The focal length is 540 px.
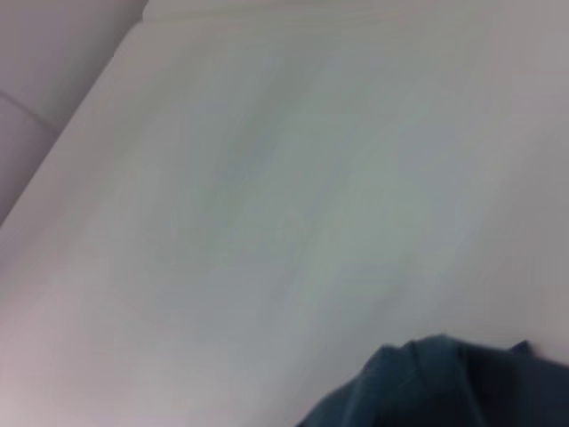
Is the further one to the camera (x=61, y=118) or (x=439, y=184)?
(x=61, y=118)

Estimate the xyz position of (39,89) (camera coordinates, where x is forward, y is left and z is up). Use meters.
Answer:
(0.802, 0.369, 0.186)

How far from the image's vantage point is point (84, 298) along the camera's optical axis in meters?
0.553

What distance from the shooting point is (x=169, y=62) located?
27.33 inches

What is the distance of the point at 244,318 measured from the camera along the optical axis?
404 millimetres

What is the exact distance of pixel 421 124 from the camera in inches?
15.47

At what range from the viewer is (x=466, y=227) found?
0.333 m

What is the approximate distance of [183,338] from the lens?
43.2 centimetres

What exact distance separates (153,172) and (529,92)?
390 mm

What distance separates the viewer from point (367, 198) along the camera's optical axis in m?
0.391

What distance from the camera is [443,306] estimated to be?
318mm

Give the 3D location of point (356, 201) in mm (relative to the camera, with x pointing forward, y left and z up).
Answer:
(396, -49, 10)

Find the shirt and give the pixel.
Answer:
(444,382)

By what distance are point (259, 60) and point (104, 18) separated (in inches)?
15.58

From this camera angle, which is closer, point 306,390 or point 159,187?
point 306,390

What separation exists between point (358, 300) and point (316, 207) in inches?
3.61

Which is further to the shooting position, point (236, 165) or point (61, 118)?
point (61, 118)

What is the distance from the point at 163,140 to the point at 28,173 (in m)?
0.327
